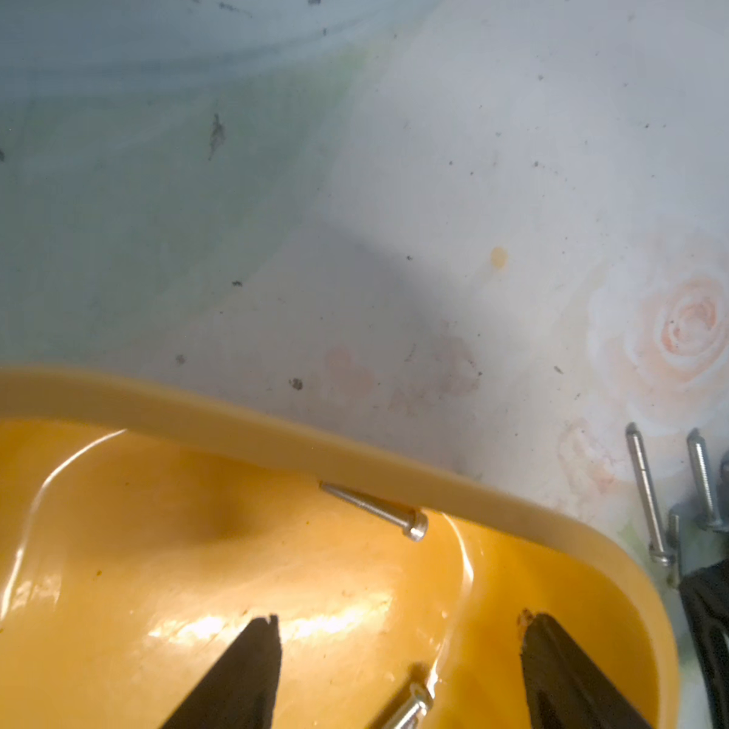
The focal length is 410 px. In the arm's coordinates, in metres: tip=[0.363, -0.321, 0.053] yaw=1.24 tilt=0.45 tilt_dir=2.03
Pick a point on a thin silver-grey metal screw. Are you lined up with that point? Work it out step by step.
Thin silver-grey metal screw: at (658, 548)
Where the gripper would land: (364, 544)
Gap right in the image ≈ 0.124 m
Gap up in the image ≈ -0.022 m
Image right, in the arm's axes = (cos(yaw), sin(yaw)) = (cos(1.24), sin(1.24)) = (0.325, 0.946)
Image up, in the arm's axes = (-sin(yaw), cos(yaw)) = (-0.946, 0.325)
Move = gap right · image right + gap up · image up = 0.124 · (0.325, 0.946) + (-0.022) · (-0.946, 0.325) = (0.061, 0.110) m
Target = tip + move = (0.363, -0.321) + (0.061, 0.110) = (0.424, -0.211) m
Length of the move = √(0.061² + 0.110²) = 0.126 m
Lined up (within 0.02 m)? 0.126 ≥ 0.02, so no
